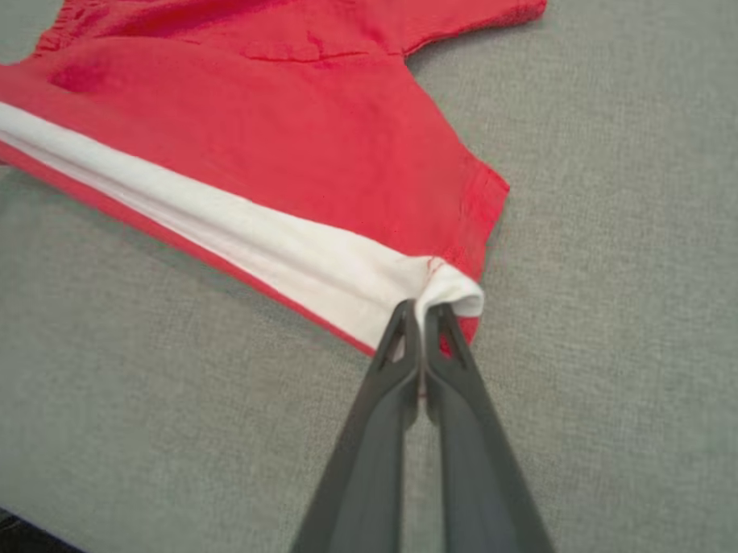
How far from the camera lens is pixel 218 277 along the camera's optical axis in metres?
0.219

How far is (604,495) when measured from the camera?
16.2 cm

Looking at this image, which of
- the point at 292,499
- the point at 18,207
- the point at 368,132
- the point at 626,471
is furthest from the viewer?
the point at 18,207

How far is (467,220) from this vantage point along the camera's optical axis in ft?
0.623

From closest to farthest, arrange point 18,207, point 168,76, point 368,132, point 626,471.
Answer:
point 626,471 < point 368,132 < point 168,76 < point 18,207

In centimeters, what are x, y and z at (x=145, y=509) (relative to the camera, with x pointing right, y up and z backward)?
(-11.1, -11.6, -20.4)

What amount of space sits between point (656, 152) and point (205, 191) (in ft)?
0.767

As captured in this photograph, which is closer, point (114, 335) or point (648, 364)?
point (648, 364)

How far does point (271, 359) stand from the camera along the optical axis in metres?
0.203

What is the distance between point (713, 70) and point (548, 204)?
14.4 centimetres

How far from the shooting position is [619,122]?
0.211 metres

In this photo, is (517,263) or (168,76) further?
(168,76)

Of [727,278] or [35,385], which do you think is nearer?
[727,278]

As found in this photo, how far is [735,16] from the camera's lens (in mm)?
230

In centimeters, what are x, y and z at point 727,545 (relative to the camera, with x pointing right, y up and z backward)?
(15.1, -11.4, -14.8)

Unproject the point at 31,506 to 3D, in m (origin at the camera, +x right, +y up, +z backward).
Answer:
(-0.179, -0.122, -0.218)

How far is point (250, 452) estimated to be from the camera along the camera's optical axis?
196 millimetres

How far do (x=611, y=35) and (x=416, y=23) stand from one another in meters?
0.124

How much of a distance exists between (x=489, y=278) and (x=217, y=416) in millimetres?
151

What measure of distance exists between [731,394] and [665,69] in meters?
0.188

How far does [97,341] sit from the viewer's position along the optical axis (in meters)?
0.225

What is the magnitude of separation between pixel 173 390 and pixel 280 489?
2.91 inches

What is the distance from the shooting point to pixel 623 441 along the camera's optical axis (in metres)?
0.165
